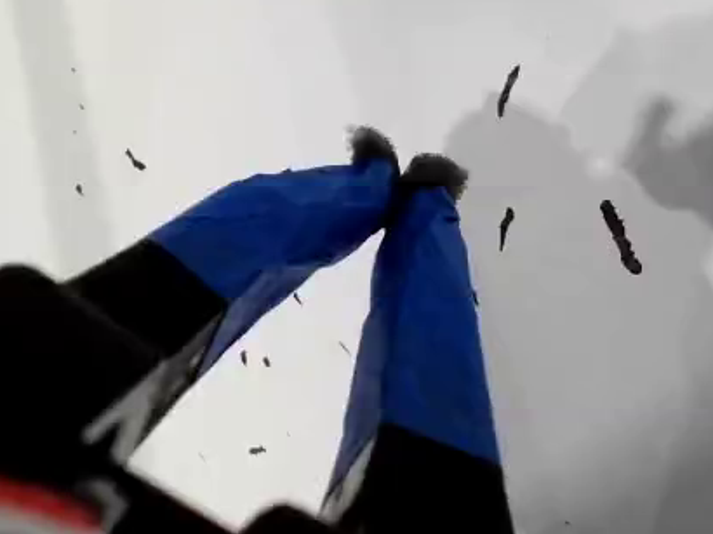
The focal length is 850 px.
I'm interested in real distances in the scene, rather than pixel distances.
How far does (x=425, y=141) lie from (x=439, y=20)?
2.6 cm

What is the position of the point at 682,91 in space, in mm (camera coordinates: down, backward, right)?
(-32, -155, 60)

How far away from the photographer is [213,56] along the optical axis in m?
0.227

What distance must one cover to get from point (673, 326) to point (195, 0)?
0.485ft

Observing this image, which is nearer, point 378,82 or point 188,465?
point 378,82

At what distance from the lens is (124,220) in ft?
0.878

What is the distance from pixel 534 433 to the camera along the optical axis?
187 millimetres

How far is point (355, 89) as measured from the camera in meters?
0.198

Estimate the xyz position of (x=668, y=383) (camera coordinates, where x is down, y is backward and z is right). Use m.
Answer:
(0.023, -0.167, 0.062)

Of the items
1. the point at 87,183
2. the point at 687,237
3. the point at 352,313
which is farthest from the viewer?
the point at 87,183

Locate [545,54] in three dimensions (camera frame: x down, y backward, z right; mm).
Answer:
(-43, -169, 38)

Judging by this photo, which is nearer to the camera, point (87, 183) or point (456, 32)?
point (456, 32)

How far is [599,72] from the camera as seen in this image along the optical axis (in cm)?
16.3

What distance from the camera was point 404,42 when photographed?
188 mm

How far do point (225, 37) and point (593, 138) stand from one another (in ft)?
0.343

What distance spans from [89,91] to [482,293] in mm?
150

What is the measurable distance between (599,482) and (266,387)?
3.71 inches

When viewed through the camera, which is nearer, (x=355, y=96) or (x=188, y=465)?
(x=355, y=96)

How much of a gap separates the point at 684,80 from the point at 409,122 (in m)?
0.061

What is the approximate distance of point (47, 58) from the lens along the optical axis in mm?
282

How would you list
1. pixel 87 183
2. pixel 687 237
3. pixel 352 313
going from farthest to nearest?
1. pixel 87 183
2. pixel 352 313
3. pixel 687 237

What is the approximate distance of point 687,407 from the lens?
0.544 feet

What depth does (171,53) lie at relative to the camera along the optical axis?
9.39 inches
